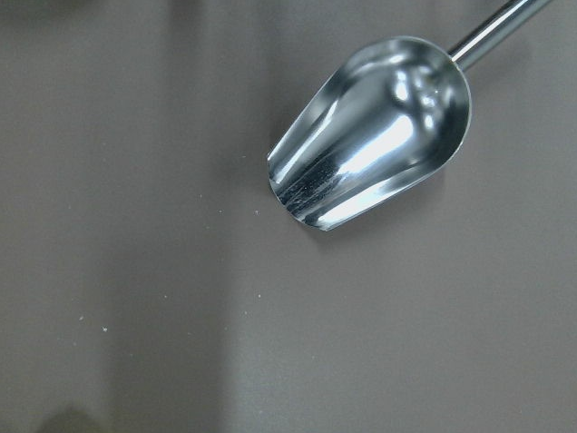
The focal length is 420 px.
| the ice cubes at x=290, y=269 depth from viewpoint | not found |
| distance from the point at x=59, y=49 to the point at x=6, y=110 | 2.4 inches |
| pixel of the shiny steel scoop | x=371, y=134 |
